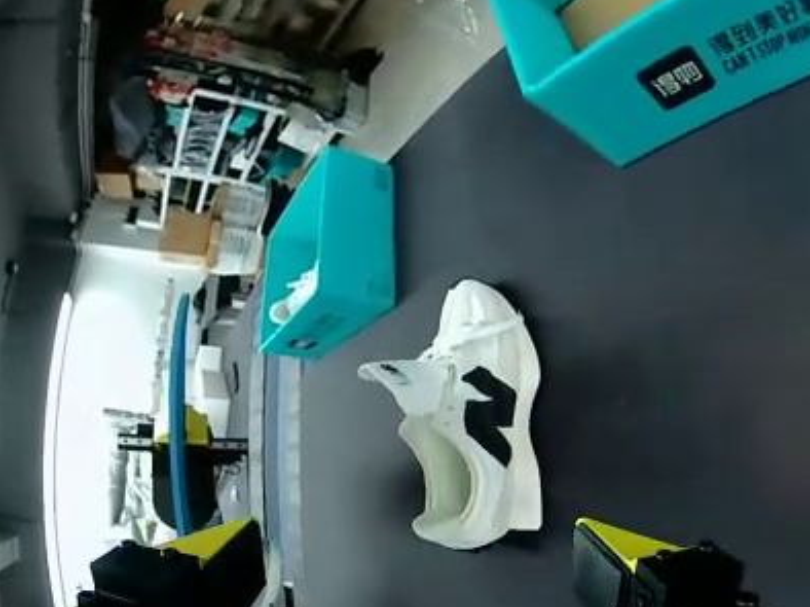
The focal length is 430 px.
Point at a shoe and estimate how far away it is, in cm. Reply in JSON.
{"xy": [465, 396], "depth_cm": 41.2}
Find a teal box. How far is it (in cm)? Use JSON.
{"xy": [338, 223], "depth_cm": 66.6}
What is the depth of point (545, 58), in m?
0.326
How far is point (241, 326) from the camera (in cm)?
192.3
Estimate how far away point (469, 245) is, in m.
0.554
